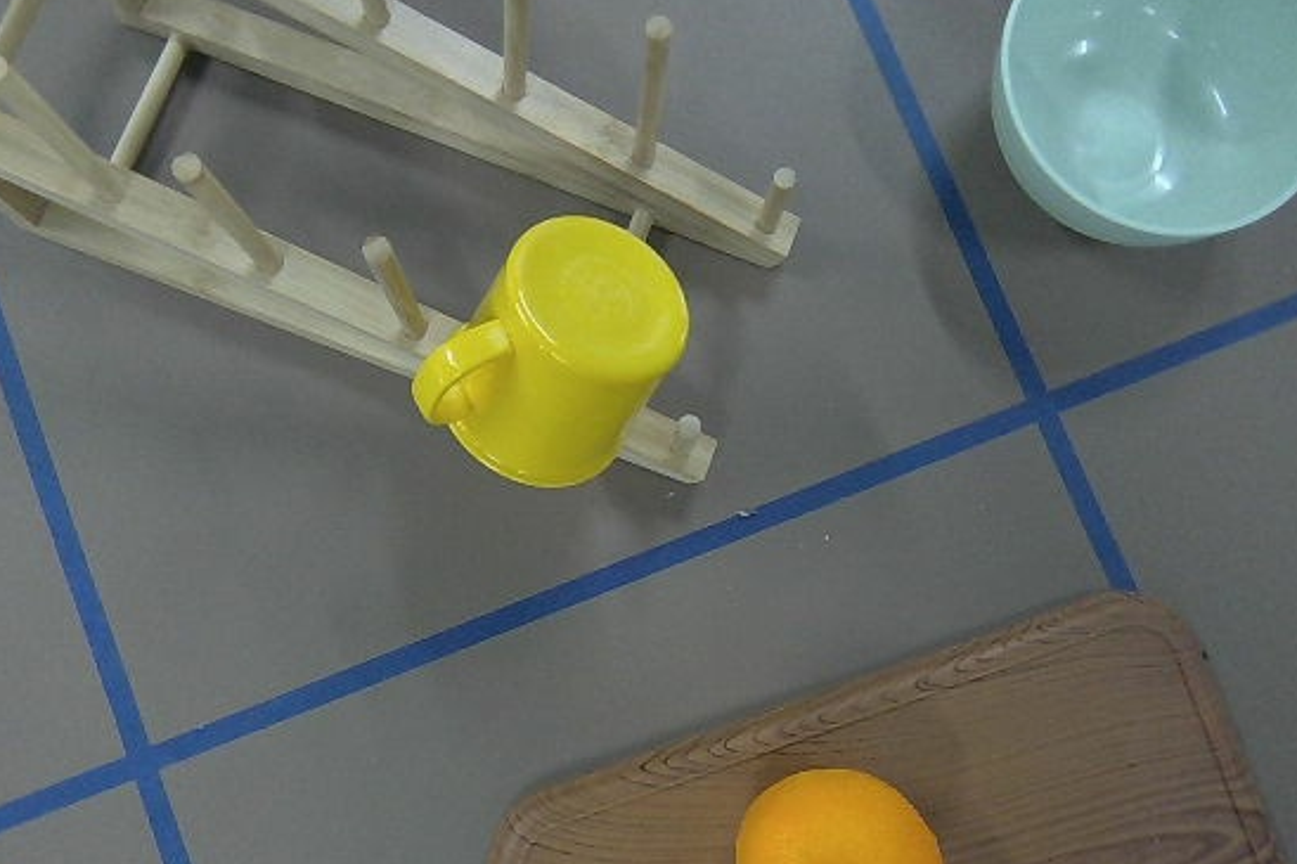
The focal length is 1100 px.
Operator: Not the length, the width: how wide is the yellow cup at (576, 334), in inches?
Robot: 2.4 inches
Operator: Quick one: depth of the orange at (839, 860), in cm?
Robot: 38.2 centimeters
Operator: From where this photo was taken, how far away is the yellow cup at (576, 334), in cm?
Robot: 35.1 centimeters
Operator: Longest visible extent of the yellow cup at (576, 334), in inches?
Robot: 3.7 inches
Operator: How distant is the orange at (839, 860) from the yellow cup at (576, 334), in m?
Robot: 0.201 meters
